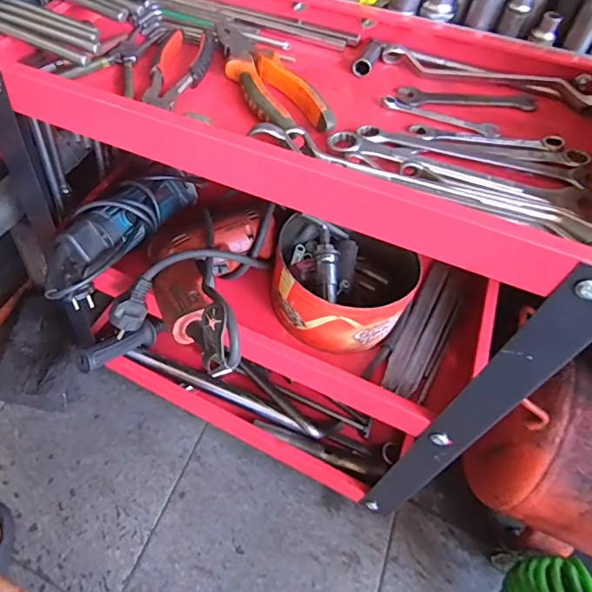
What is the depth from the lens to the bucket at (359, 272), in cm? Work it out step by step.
Opposite edges: (275, 247), (415, 295)
Real size across the line of sight ≈ 16.5 cm
Size in the image = sqrt((415 - 275)^2 + (295 - 247)^2) = 148 px
Focal length ≈ 490 px
Distance = focal length * real size / size in the image = 490 * 16.5 / 148 = 54.6 cm
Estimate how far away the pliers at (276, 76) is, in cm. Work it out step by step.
Opposite edges: (216, 25), (329, 131)
Real size across the line of sight ≈ 13.9 cm
Size in the image = sqrt((329 - 216)^2 + (131 - 25)^2) = 155 px
Distance = focal length * real size / size in the image = 490 * 13.9 / 155 = 43.9 cm
